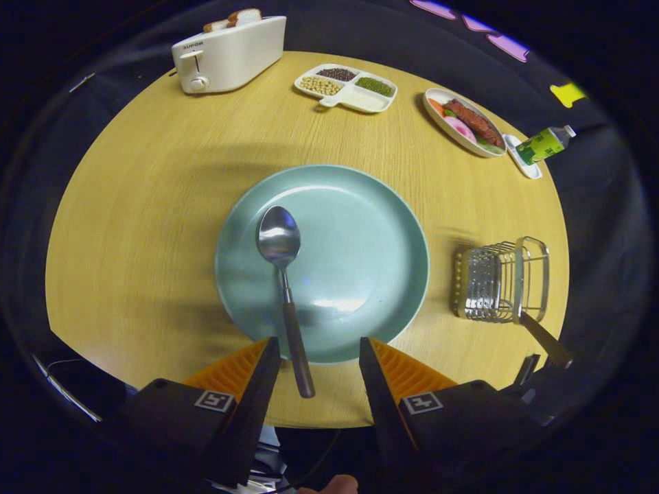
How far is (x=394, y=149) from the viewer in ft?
0.892

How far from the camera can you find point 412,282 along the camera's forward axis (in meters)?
0.220

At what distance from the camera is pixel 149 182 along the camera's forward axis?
0.209 m

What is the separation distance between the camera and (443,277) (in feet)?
0.802

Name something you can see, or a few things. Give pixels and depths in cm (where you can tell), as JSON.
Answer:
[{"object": "holder", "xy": [503, 280]}, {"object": "divided tray", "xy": [346, 88], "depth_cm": 27.4}, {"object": "toaster", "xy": [228, 51]}, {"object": "food dish", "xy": [463, 121], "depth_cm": 30.2}, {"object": "fork", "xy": [544, 336]}, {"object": "plate", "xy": [355, 261], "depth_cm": 22.4}]

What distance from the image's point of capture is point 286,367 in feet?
0.641

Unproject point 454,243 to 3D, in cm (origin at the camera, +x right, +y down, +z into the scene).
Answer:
(16.0, -0.6, 25.6)

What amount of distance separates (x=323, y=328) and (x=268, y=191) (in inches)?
6.33

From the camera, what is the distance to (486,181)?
296mm

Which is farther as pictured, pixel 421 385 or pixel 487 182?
pixel 487 182

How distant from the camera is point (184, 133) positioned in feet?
0.766

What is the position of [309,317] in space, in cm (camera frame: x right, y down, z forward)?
(-1.8, 7.6, 20.3)

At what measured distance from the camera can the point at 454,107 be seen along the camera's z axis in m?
0.302

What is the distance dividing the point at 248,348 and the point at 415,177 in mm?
282

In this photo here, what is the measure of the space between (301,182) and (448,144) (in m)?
0.270

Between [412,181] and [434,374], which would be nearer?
[434,374]

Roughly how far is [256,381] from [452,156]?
15.40 inches
